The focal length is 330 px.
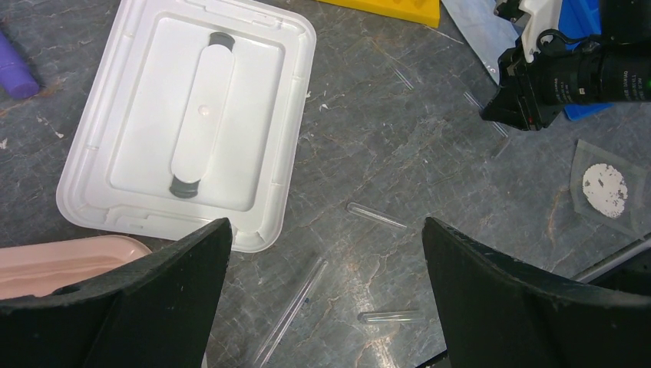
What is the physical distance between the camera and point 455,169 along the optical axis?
0.44m

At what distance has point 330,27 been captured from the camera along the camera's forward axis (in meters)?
0.44

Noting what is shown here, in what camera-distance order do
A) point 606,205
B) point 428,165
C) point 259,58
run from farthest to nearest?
1. point 606,205
2. point 428,165
3. point 259,58

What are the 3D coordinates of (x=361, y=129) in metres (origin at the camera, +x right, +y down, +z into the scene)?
(0.039, -0.071, 0.421)

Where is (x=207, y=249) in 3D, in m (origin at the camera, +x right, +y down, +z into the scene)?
(-0.044, 0.023, 0.119)

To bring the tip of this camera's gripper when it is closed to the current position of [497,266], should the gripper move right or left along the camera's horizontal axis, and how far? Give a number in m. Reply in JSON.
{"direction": "right", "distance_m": 0.047}

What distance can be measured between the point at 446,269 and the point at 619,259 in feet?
1.75

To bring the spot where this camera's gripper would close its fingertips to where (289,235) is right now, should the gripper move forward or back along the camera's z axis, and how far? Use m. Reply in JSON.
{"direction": "forward", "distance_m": 0.227}

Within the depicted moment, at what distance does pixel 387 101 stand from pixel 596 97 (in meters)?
0.22

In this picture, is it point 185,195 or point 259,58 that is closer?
point 185,195

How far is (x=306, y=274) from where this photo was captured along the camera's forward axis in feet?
1.22

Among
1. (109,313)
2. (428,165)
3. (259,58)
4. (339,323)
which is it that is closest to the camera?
(109,313)

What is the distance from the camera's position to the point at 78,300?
6.4cm

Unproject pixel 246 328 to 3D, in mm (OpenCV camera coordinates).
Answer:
(-88, 151, 347)

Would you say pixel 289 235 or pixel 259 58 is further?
pixel 259 58

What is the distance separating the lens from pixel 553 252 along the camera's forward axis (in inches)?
18.03

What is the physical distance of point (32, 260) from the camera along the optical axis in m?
0.21

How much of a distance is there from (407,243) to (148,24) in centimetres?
39.6

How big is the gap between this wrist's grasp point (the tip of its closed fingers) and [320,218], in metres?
0.24

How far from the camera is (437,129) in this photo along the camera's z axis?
1.470 feet

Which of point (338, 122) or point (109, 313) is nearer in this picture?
point (109, 313)

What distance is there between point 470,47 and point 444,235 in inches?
18.06

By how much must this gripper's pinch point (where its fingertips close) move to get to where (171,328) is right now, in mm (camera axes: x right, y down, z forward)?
(-43, 22, -57)

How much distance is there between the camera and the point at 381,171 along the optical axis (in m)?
0.42

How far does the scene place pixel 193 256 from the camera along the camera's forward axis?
106 mm

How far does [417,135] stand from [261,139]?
202 millimetres

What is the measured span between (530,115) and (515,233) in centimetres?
16.5
